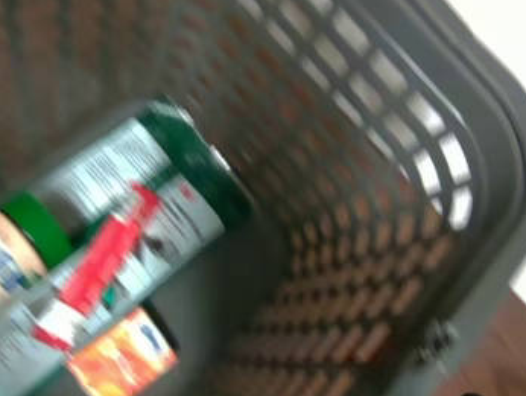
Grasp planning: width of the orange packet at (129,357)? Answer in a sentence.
The width across the orange packet at (129,357) works out to 73mm.

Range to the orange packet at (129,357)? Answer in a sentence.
Looking through the camera, the orange packet at (129,357) is about 394mm away.

